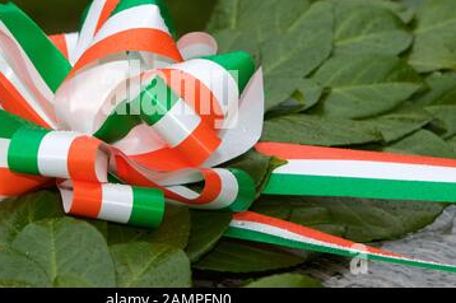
In this picture, how far from the camera is the ribbon bow near <97, 116>? Answer: approximately 32.1 inches
In this picture, how far from the camera is the green leaf near <350, 214>? Answer: approximately 33.2 inches
